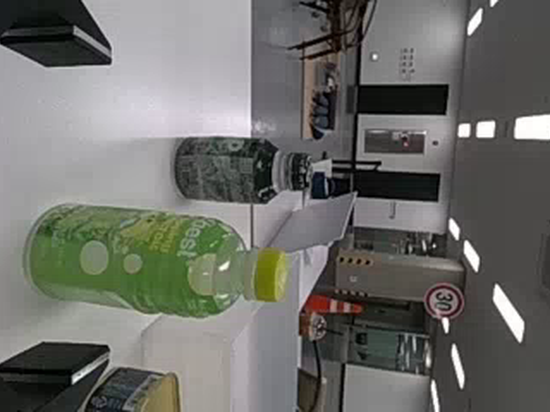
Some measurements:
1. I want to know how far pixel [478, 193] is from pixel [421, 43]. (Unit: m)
around 4.33 m
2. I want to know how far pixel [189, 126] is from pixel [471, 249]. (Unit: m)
around 7.36 m
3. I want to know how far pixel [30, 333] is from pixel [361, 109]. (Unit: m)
around 9.89 m
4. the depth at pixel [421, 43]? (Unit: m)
around 8.78 m
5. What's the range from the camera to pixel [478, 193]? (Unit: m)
around 6.54 m
